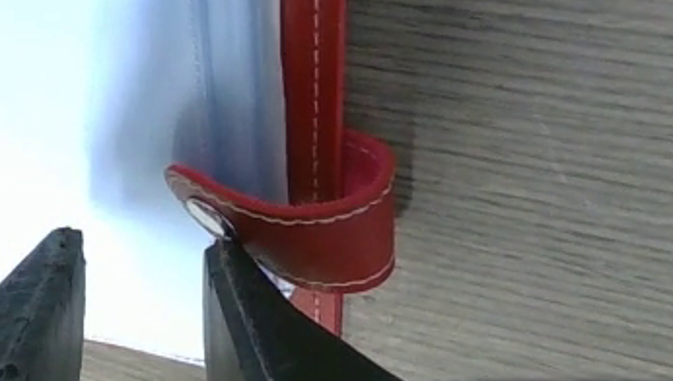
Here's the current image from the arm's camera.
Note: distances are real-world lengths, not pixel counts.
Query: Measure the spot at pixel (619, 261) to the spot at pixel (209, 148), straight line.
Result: Measured in 3D, the distance from the spot at pixel (619, 261) to the spot at pixel (209, 148) is 0.068m.
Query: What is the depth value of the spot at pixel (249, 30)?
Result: Measured from the camera, the spot at pixel (249, 30) is 0.126m away.
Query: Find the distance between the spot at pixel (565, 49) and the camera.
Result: The estimated depth of the spot at pixel (565, 49) from the camera is 0.127m.
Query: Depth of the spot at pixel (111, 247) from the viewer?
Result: The spot at pixel (111, 247) has a depth from the camera of 0.161m.
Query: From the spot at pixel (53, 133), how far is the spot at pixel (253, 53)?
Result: The vector from the spot at pixel (53, 133) to the spot at pixel (253, 53) has a length of 0.044m.
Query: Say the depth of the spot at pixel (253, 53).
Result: The camera is separated from the spot at pixel (253, 53) by 0.129m.
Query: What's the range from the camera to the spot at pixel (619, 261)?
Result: Seen from the camera, the spot at pixel (619, 261) lies at a depth of 0.147m.
